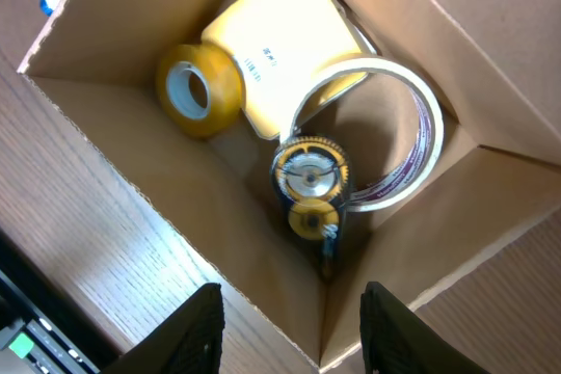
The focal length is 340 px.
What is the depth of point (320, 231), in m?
0.199
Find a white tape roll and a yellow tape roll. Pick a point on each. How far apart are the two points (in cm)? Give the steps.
White tape roll: pixel (399, 183), depth: about 20.3 cm
Yellow tape roll: pixel (203, 61), depth: about 19.9 cm
Gap across the image: about 13.7 cm
Depth gap = 20.3 - 19.9 = 0.4 cm
Straight-line distance = sqrt(gap across the image^2 + depth gap^2) = sqrt(13.7^2 + 0.4^2) = 13.7 cm
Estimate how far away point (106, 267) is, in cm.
28.6
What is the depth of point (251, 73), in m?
0.205
